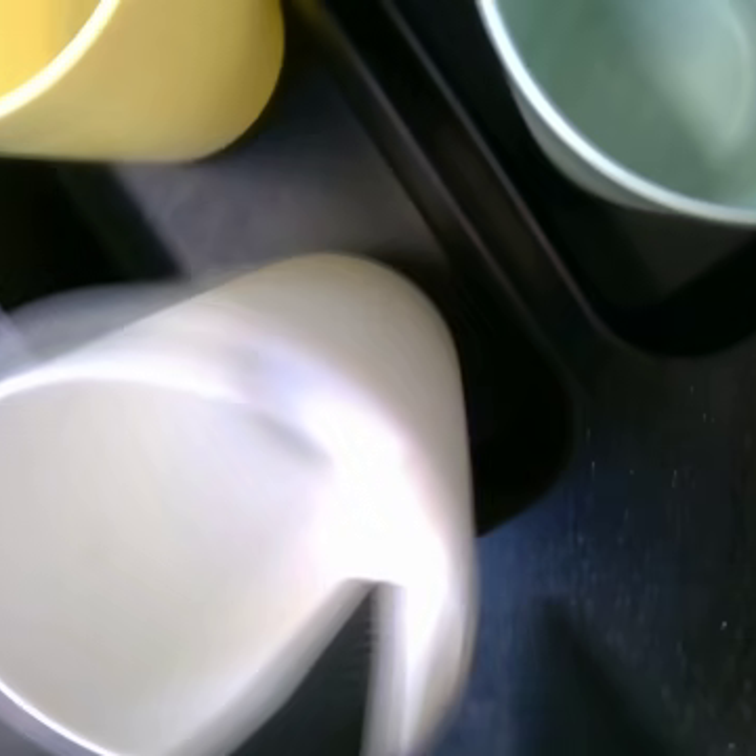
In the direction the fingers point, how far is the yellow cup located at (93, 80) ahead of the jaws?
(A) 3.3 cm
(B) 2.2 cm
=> B
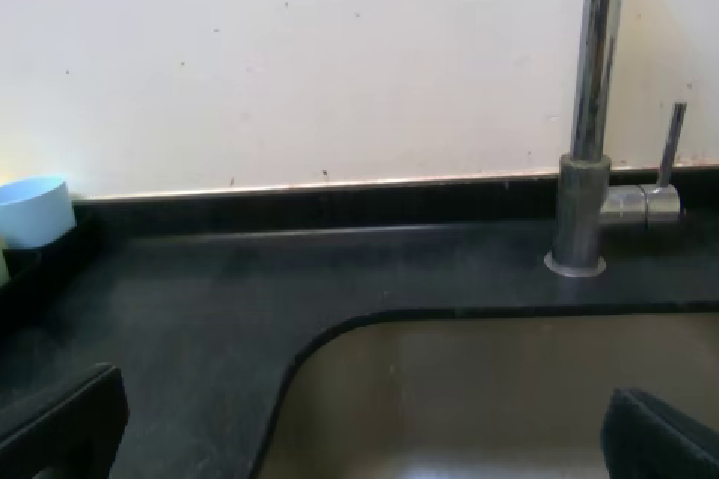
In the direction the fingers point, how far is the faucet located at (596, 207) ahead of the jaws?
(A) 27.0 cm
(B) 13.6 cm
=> A
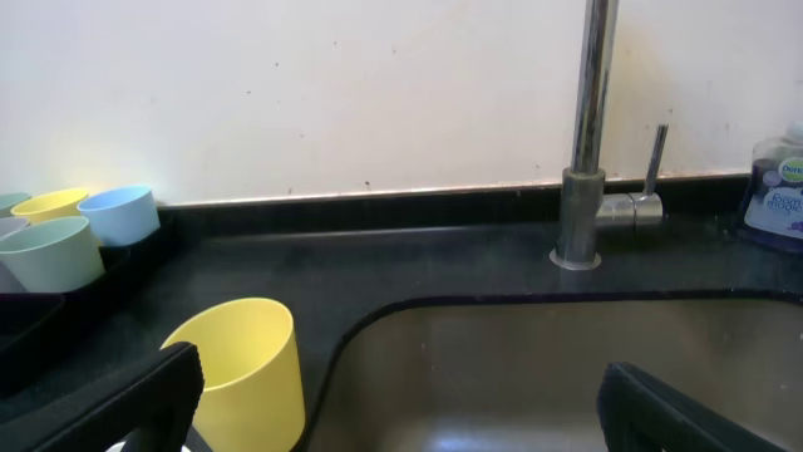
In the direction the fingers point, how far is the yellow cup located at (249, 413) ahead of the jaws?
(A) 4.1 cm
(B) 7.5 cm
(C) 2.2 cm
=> B
